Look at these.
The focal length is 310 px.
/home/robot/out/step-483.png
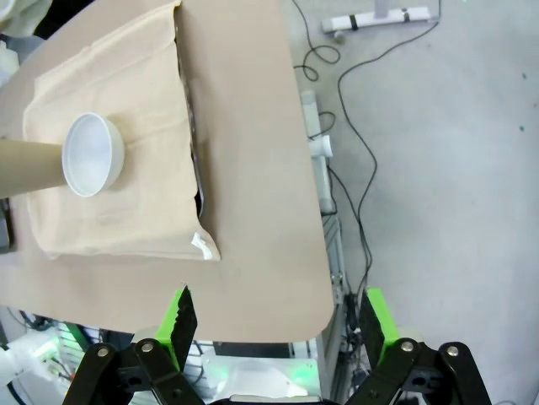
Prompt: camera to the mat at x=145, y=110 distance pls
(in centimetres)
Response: 37 centimeters.

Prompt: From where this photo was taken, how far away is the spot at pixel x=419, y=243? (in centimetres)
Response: 113 centimeters.

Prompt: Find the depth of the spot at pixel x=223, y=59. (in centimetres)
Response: 34 centimeters.

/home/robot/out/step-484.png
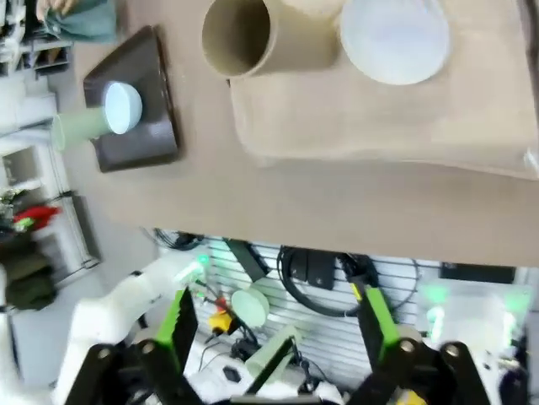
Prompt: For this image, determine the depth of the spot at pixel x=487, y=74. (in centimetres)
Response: 25 centimeters.

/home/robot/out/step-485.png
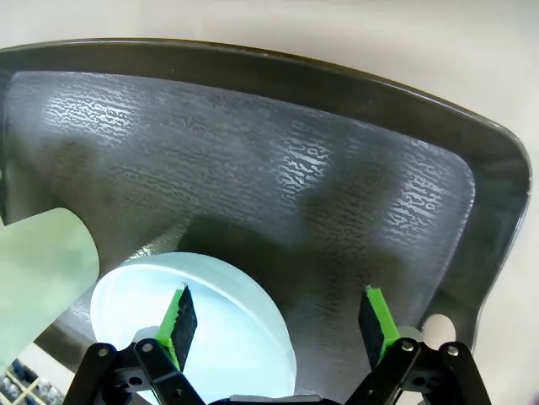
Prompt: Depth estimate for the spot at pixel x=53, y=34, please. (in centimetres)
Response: 15 centimeters.

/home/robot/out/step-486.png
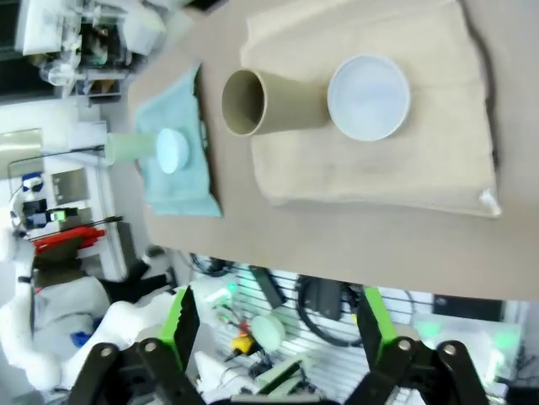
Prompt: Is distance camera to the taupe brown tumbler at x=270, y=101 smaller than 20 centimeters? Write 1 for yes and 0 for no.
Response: 0

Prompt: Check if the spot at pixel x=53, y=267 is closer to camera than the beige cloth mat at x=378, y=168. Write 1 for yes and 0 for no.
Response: 0

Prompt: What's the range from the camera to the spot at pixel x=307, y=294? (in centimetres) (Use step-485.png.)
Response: 17 centimeters.

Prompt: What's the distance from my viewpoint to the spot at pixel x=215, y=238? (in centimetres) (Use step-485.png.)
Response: 17 centimeters.

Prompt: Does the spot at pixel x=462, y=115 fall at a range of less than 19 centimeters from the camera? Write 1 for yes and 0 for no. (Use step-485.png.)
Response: 1

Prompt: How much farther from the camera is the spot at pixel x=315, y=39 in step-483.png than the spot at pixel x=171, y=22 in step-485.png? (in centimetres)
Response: 99 centimeters.

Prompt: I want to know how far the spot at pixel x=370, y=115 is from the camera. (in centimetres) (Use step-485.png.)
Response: 13 centimeters.

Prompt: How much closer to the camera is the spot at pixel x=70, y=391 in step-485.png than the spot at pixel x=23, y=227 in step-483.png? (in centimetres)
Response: 46 centimeters.

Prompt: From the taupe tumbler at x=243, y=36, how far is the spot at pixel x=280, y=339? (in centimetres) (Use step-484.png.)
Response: 69 centimeters.

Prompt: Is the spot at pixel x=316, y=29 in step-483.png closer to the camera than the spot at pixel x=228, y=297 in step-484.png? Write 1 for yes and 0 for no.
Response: 0

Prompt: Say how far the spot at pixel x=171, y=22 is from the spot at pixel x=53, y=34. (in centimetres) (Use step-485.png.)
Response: 11 centimeters.

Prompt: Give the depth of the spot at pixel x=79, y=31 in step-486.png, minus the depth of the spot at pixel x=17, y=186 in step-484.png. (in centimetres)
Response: -87 centimeters.

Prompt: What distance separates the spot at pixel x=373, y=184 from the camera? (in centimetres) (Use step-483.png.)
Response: 115 centimeters.

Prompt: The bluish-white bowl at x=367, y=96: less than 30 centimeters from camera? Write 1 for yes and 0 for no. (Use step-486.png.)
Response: 0

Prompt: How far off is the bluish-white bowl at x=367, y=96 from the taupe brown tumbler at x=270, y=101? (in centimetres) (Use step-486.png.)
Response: 16 centimeters.

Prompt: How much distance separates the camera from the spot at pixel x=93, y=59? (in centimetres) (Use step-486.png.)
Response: 228 centimeters.

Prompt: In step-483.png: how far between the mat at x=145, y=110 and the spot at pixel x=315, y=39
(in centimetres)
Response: 101 centimeters.

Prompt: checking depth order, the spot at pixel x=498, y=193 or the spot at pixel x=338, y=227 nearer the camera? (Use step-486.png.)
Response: The spot at pixel x=498, y=193.

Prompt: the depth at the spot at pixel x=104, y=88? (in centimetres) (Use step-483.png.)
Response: 39 centimeters.

